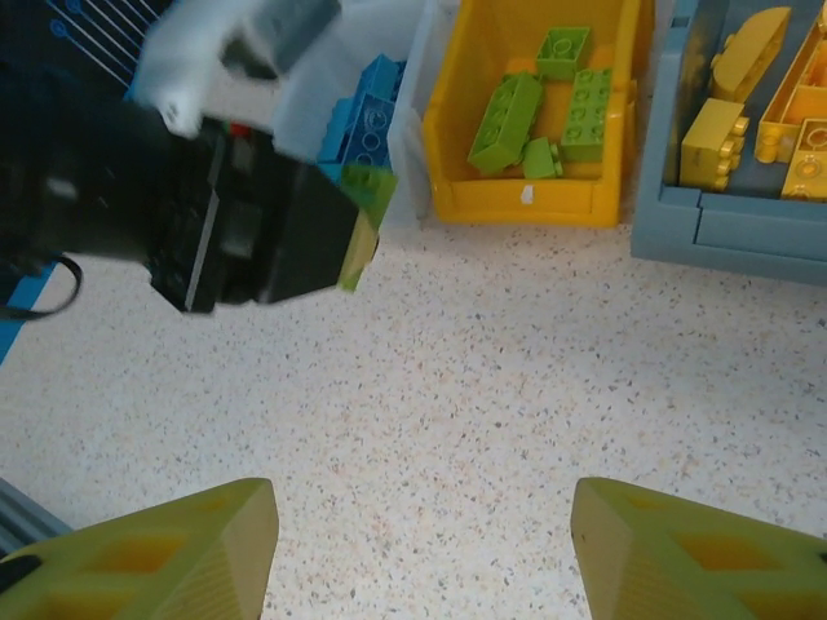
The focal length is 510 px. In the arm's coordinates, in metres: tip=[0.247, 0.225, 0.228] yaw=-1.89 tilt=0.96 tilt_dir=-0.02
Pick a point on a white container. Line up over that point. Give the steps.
White container: pixel (401, 22)
Spot straight below the gripper: (577, 533)
Offset right in the picture ≈ -0.075 m
Offset up in the picture ≈ 0.371 m
Picture right, in the arm's axes = (cos(yaw), sin(yaw)) = (cos(-1.89), sin(-1.89)) = (-0.314, -0.949)
Picture up, in the arm's axes = (-sin(yaw), cos(yaw)) = (0.949, -0.314)
Move = offset right × picture right + offset up × picture up = -0.075 × (-0.314, -0.949) + 0.371 × (0.949, -0.314) = (0.376, -0.045) m
New position = tip + move = (0.247, 0.225) + (0.376, -0.045) = (0.623, 0.180) m
Length of the move = √(0.376² + (-0.045)²) = 0.379 m
Lined up to begin with (within 0.02 m)? 0.379 ≥ 0.02, so no
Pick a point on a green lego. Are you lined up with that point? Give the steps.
Green lego: pixel (514, 102)
Spot straight below the gripper: (577, 533)
Offset right in the picture ≈ 0.002 m
Offset up in the picture ≈ 0.272 m
Picture right, in the arm's axes = (cos(yaw), sin(yaw)) = (cos(-1.89), sin(-1.89)) = (-0.314, -0.949)
Picture up, in the arm's axes = (-sin(yaw), cos(yaw)) = (0.949, -0.314)
Move = offset right × picture right + offset up × picture up = 0.002 × (-0.314, -0.949) + 0.272 × (0.949, -0.314) = (0.258, -0.087) m
New position = tip + move = (0.247, 0.225) + (0.258, -0.087) = (0.505, 0.138) m
Length of the move = √(0.258² + (-0.087)²) = 0.272 m
Lined up (within 0.02 m)? 0.272 ≥ 0.02, so no
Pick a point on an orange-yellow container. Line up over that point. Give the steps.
Orange-yellow container: pixel (498, 38)
Spot straight below the gripper: (577, 533)
Offset right in the picture ≈ -0.005 m
Offset up in the picture ≈ 0.348 m
Picture right, in the arm's axes = (cos(yaw), sin(yaw)) = (cos(-1.89), sin(-1.89)) = (-0.314, -0.949)
Picture up, in the arm's axes = (-sin(yaw), cos(yaw)) = (0.949, -0.314)
Move = offset right × picture right + offset up × picture up = -0.005 × (-0.314, -0.949) + 0.348 × (0.949, -0.314) = (0.332, -0.105) m
New position = tip + move = (0.247, 0.225) + (0.332, -0.105) = (0.579, 0.120) m
Length of the move = √(0.332² + (-0.105)²) = 0.348 m
Lined up to begin with (within 0.02 m)? 0.348 ≥ 0.02, so no
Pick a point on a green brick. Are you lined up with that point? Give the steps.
Green brick: pixel (564, 54)
Spot straight below the gripper: (577, 533)
Offset right in the picture ≈ 0.039 m, after correcting for the viewing angle (in raw pixels, the point is left of the landing spot)
Offset up in the picture ≈ 0.318 m
Picture right, in the arm's axes = (cos(yaw), sin(yaw)) = (cos(-1.89), sin(-1.89)) = (-0.314, -0.949)
Picture up, in the arm's axes = (-sin(yaw), cos(yaw)) = (0.949, -0.314)
Move = offset right × picture right + offset up × picture up = 0.039 × (-0.314, -0.949) + 0.318 × (0.949, -0.314) = (0.290, -0.137) m
New position = tip + move = (0.247, 0.225) + (0.290, -0.137) = (0.537, 0.088) m
Length of the move = √(0.290² + (-0.137)²) = 0.321 m
Lined up (within 0.02 m)? 0.321 ≥ 0.02, so no
